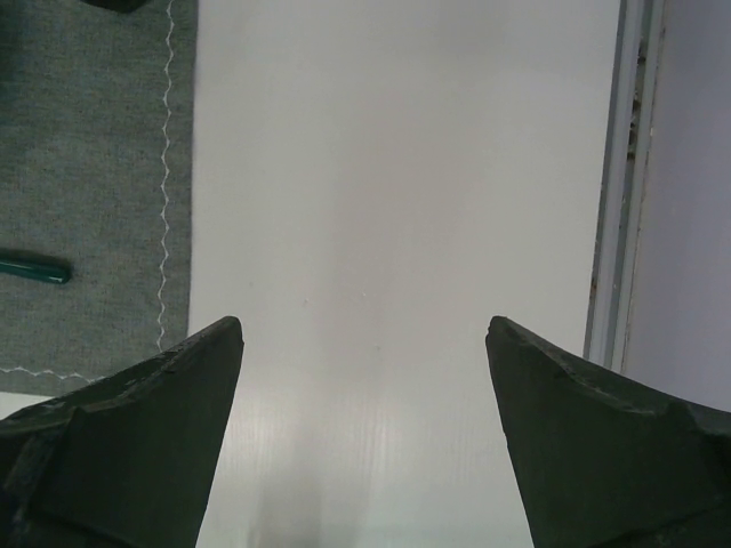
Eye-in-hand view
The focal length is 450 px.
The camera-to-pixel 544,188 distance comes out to 0.37 m.
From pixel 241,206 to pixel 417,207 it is 0.14 m.
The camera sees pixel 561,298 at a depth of 0.38 m.
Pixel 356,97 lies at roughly 0.36 m from the camera.
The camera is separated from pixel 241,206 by 0.36 m.
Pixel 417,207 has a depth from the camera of 0.37 m.
